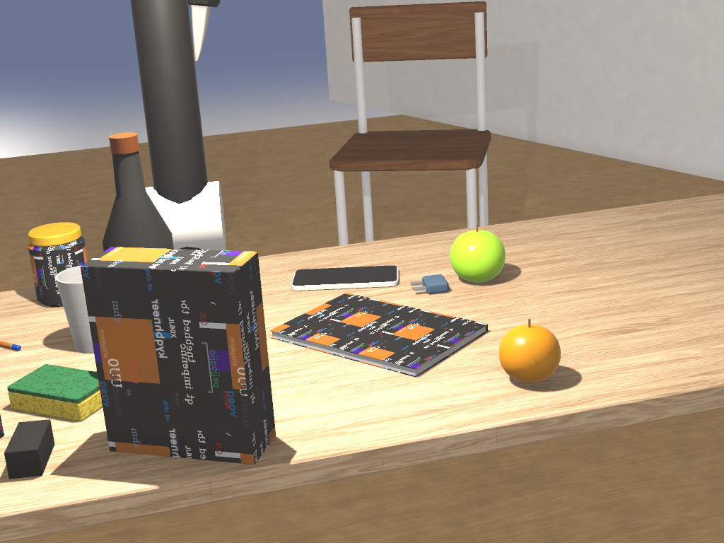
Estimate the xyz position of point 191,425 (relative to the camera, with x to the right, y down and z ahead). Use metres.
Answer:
(-0.170, 0.154, 1.031)

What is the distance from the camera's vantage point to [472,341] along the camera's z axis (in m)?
1.28

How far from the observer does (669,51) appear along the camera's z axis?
14.086 feet

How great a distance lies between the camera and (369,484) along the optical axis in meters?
2.16

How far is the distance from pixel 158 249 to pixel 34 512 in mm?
278

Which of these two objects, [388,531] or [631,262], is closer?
[631,262]

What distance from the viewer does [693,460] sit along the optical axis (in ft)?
7.13

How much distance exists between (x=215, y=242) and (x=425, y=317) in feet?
0.96

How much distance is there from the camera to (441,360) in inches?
48.55

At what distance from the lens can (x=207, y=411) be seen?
1.02m

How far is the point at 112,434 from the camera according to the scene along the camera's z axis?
1.06 meters

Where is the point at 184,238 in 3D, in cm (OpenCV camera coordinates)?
(-23.3, -4.3, 135.5)

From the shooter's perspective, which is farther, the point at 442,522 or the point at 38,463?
the point at 442,522

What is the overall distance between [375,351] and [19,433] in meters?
0.42

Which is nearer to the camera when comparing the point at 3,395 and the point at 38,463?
the point at 38,463

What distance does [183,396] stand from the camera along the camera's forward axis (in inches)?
40.24

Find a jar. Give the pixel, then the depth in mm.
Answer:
(54, 257), 1461 mm

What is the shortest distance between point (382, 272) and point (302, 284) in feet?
0.40
